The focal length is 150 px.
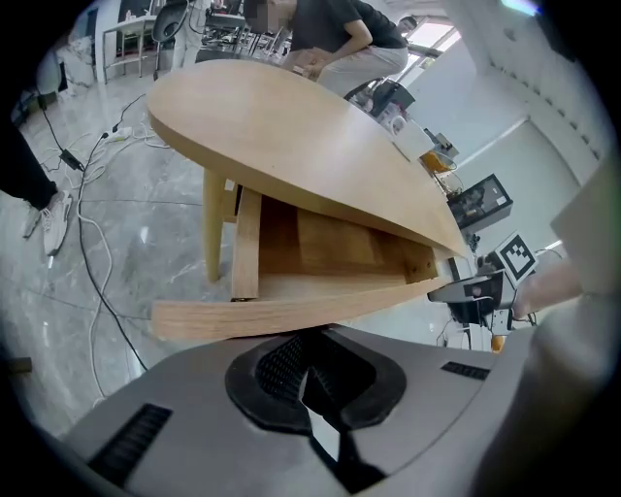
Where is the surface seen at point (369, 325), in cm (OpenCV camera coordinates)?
(28.6, 39.7, 64.1)

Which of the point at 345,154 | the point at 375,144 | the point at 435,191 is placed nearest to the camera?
the point at 345,154

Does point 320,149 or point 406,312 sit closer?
point 320,149

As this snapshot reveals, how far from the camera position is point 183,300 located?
35.8 cm

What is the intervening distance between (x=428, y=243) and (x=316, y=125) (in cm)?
21.6

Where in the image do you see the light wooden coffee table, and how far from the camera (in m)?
[290,135], 0.103 m

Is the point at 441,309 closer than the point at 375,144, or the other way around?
the point at 375,144

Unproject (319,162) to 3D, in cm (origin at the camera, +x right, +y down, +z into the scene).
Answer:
(0.7, -6.4, 10.4)

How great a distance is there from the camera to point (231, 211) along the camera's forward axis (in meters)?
0.170

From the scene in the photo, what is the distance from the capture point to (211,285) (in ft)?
1.390

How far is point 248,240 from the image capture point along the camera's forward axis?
0.100m

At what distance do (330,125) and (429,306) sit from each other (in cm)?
153.3

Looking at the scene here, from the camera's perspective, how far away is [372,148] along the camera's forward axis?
7.80 inches

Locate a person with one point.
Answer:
(334, 29)

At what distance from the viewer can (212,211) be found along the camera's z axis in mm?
182

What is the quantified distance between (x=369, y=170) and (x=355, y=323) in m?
0.656

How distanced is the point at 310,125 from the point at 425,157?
2.215m

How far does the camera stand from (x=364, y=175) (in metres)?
0.133

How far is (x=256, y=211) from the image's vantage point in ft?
0.358
